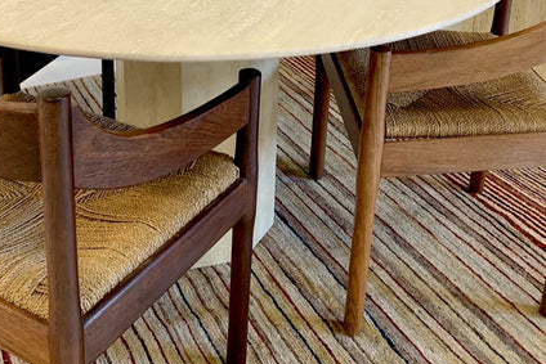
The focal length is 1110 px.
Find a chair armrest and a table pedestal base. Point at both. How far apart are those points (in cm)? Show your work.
Chair armrest: at (161, 140), depth ≈ 184.6 cm
Table pedestal base: at (193, 90), depth ≈ 255.8 cm
Gap in the image plane ≈ 6.3 cm
Depth gap = 255.8 − 184.6 = 71.2 cm
Distance = √(gap in the image plane² + depth gap²) = √(6.3² + 71.2²) = 71.5 cm
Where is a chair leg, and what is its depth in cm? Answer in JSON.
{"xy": [362, 236], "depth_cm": 240.2}
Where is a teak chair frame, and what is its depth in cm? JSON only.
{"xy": [415, 80], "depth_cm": 221.4}
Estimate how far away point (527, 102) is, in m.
2.43
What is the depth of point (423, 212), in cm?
294.6
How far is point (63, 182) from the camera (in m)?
1.72
